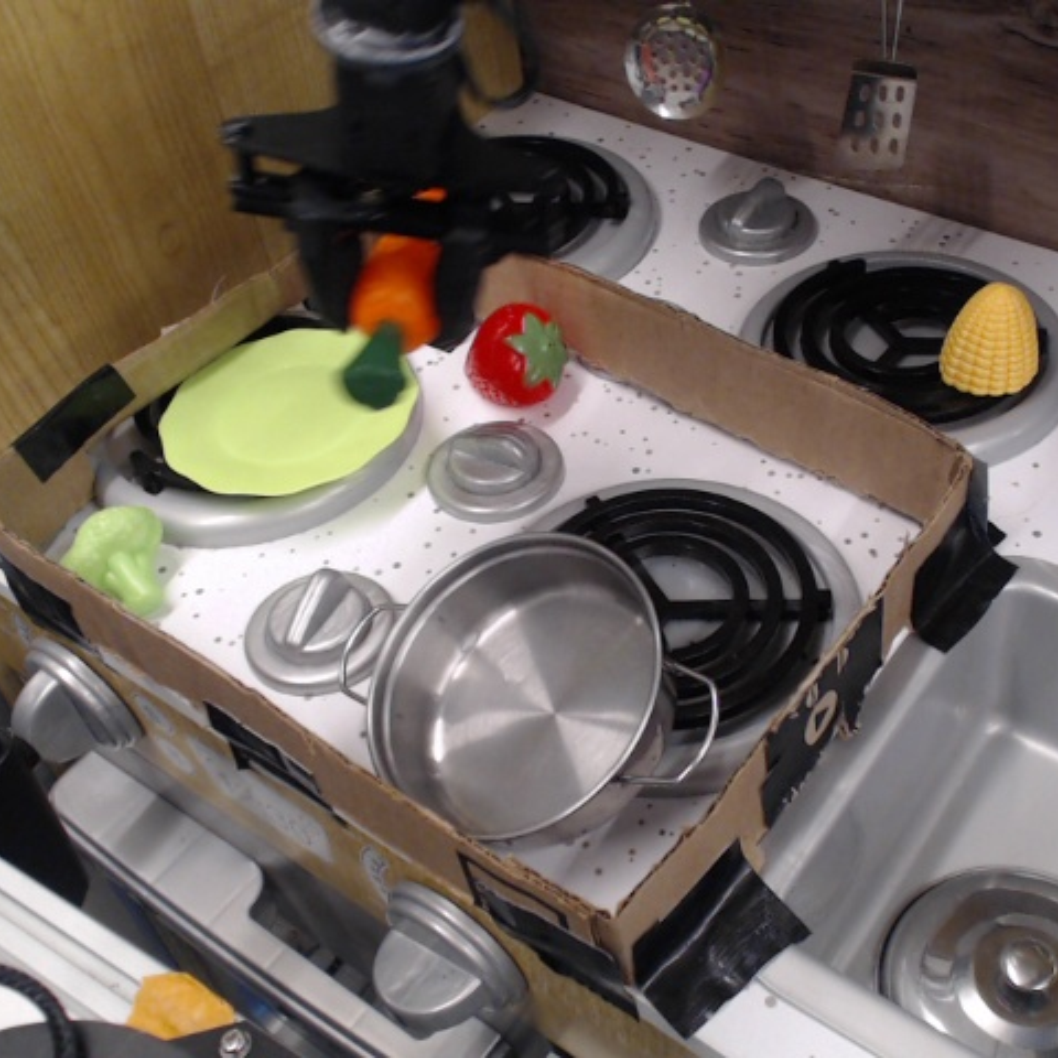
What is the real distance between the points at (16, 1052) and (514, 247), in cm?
25.8
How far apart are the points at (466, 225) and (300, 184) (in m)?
0.052
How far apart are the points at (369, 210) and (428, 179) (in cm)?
3.0
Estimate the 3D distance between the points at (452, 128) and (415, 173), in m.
0.027
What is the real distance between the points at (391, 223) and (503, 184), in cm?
4.1
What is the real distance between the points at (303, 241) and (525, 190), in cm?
7.3
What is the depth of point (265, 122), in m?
0.402
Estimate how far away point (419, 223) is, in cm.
41.5
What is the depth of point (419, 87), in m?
0.368
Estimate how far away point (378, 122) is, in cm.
37.9
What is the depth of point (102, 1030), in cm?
26.8
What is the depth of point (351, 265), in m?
0.445
